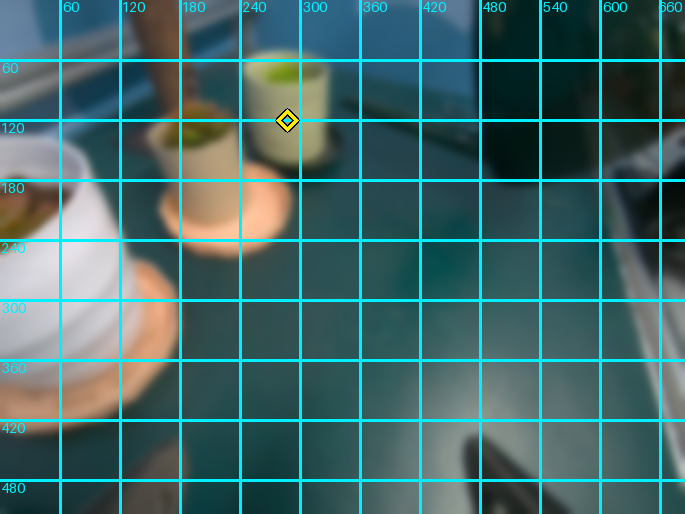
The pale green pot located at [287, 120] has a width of 10.0 cm.
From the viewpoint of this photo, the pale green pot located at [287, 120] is 34.2 cm away.
